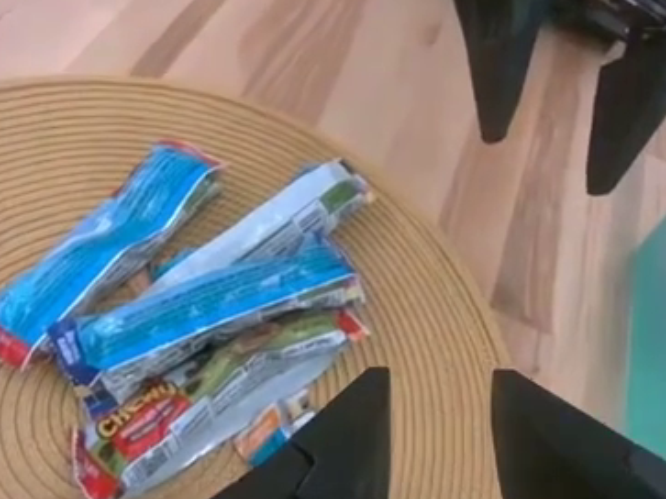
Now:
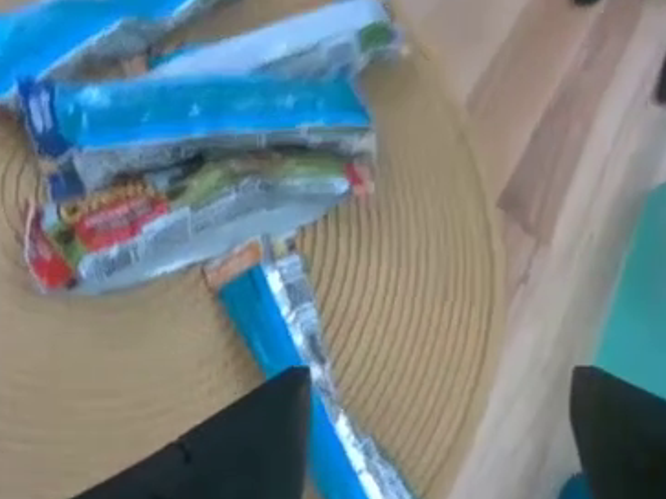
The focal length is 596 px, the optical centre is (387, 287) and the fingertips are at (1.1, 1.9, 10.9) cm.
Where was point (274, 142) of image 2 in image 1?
[269, 314]
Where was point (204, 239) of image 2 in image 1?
[227, 418]
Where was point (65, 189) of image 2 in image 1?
[100, 407]
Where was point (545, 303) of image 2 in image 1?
[562, 385]
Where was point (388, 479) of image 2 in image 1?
out of view
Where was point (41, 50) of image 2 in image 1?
[61, 296]
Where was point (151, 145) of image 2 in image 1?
[165, 349]
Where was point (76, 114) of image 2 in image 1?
[97, 343]
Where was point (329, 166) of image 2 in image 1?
[323, 322]
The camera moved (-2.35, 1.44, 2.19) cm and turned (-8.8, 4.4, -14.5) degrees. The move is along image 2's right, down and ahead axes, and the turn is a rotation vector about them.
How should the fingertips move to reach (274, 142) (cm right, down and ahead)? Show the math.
Same point in image 1: (269, 314)
Lens distortion: small
With the camera's turn undone = (269, 314) rotated by (8.8, -4.4, 14.5) degrees = (228, 186)
Shift in x = 228 − 274 = -46 px
Pixels from centre = 228 − 387 = -159 px
Depth = (focal length × move right − pixels from centre × move ahead) ÷ shift = (596 × (-2.35) − (-159) × 2.19) ÷ (-46) = (-1400.6 − (-348.21)) ÷ (-46) = -1052.39 ÷ (-46) = 22.9 cm
Right of the camera = (x − centre x) × depth ÷ focal length = (274 − 387) × 22.9 ÷ 596 = -4.3 cm
Down from the camera = (y − centre y) × depth ÷ focal length = (142 − 287) × 22.9 ÷ 596 = -5.6 cm
Offset = (right, down, depth) − fingertips = (-4.3, -5.6, 22.9) − (1.1, 1.9, 10.9) = (-5.4, -7.5, 12.0) cm
Between the fingers? no
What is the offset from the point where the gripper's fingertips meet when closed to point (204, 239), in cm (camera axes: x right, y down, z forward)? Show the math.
Same point in image 1: (227, 418)
Lens distortion: small
With the camera's turn undone = (227, 418) rotated by (8.8, -4.4, 14.5) degrees = (164, 277)
Shift in x = 164 − 204 = -40 px
Pixels from centre = 164 − 387 = -223 px
Depth = (focal length × move right − pixels from centre × move ahead) ÷ shift = (596 × (-2.35) − (-223) × 2.19) ÷ (-40) = (-1400.6 − (-488.37)) ÷ (-40) = -912.23 ÷ (-40) = 22.8 cm
Right of the camera = (x − centre x) × depth ÷ focal length = (204 − 387) × 22.8 ÷ 596 = -7.0 cm
Down from the camera = (y − centre y) × depth ÷ focal length = (239 − 287) × 22.8 ÷ 596 = -1.8 cm
Offset = (right, down, depth) − fingertips = (-7.0, -1.8, 22.8) − (1.1, 1.9, 10.9) = (-8.1, -3.7, 11.9) cm
Between the fingers? no
